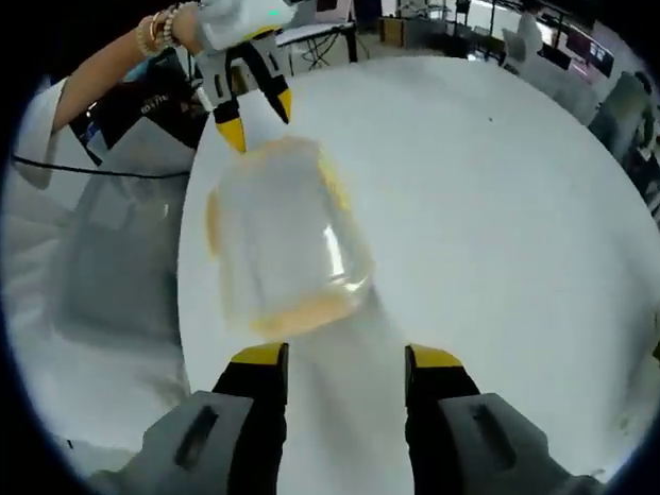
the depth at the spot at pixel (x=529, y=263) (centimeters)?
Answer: 17.5
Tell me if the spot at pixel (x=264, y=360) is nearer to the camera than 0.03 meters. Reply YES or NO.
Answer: NO
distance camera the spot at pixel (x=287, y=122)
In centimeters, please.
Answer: 25.4
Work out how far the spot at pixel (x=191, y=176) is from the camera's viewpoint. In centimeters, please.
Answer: 36.2
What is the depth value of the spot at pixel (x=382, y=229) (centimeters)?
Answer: 22.9
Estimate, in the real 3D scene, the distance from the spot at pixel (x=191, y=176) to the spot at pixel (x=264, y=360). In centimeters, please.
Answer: 41.0
